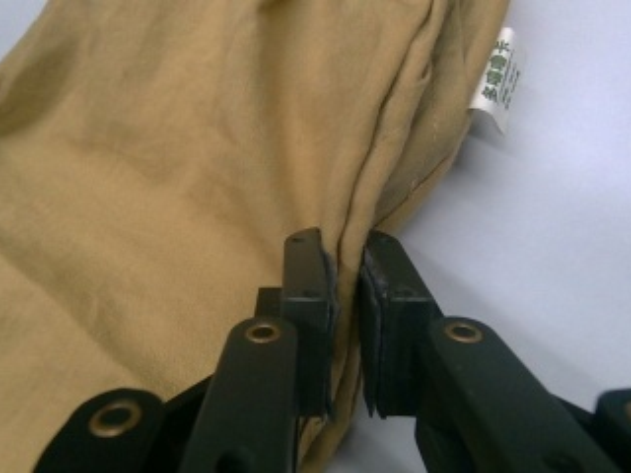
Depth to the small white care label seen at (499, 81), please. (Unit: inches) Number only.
3.9
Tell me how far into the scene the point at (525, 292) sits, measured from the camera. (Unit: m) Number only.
0.115
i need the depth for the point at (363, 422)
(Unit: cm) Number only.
9.3
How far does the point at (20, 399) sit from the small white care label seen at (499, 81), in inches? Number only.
5.2
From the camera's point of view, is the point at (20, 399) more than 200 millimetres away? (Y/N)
N
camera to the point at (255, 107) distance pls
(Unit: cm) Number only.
11.4
